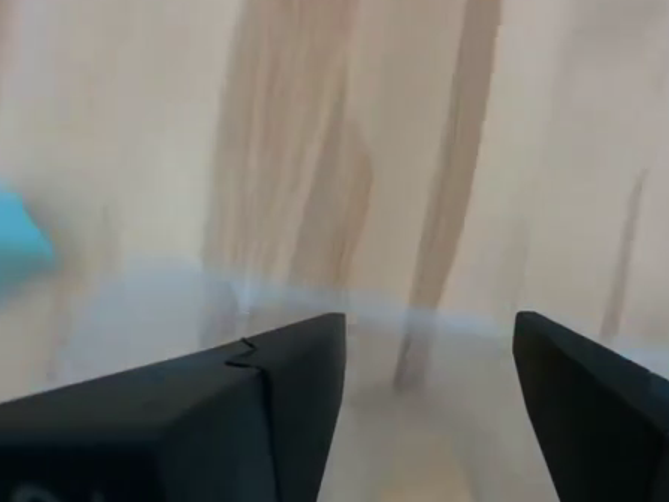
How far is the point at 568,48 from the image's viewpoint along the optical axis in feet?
0.643

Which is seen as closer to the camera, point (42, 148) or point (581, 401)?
point (581, 401)

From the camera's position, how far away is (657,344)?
189 mm

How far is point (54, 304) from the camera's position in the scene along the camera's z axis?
0.199m

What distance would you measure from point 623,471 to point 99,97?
213 millimetres

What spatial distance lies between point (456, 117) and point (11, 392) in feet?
0.672

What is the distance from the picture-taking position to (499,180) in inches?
7.66

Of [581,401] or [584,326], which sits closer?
[581,401]

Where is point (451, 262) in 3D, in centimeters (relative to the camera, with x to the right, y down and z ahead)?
(4.8, 0.5, 19.4)

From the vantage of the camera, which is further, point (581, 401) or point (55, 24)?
point (55, 24)

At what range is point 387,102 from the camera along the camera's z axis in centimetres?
19.8

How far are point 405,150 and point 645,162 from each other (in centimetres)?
10.4

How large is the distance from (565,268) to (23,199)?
0.717ft

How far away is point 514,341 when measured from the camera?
0.335 feet

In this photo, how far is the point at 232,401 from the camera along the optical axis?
0.058 metres

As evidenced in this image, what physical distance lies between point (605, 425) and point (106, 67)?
0.212m

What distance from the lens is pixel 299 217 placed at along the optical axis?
197 mm

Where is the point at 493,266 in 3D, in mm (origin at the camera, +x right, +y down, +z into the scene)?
(66, 6, 193)

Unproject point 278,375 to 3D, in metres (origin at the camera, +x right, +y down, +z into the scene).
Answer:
(-0.008, 0.018, 0.073)

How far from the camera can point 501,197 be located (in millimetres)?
194

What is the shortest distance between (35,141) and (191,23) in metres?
0.077
